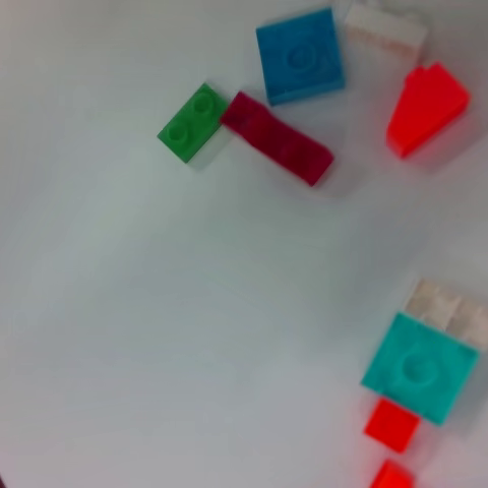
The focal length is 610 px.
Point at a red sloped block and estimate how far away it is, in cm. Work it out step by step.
Position in the image: (287, 146)
Edge pixels: (228, 105), (324, 170)
Size in the image = √((324 - 228)² + (170 - 105)²) = 116 px
True size ≈ 5.0 cm
Depth = focal length · true size / size in the image = 610 · 5.0 / 116 = 26.3 cm
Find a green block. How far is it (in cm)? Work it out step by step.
Position in the image: (193, 124)
Edge pixels: (171, 150), (219, 95)
Size in the image = √((219 - 171)² + (150 - 95)²) = 73 px
True size ≈ 3.1 cm
Depth = focal length · true size / size in the image = 610 · 3.1 / 73 = 25.9 cm
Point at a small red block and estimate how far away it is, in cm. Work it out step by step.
Position in the image: (392, 424)
Edge pixels: (382, 442), (401, 408)
Size in the image = √((401 - 382)² + (442 - 408)²) = 39 px
True size ≈ 1.5 cm
Depth = focal length · true size / size in the image = 610 · 1.5 / 39 = 23.5 cm
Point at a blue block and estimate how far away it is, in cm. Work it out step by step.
Position in the image: (298, 48)
Edge pixels: (292, 20), (308, 95)
Size in the image = √((308 - 292)² + (95 - 20)²) = 77 px
True size ≈ 3.2 cm
Depth = focal length · true size / size in the image = 610 · 3.2 / 77 = 25.4 cm
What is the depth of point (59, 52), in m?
0.298
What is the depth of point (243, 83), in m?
0.270
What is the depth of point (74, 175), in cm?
28.7
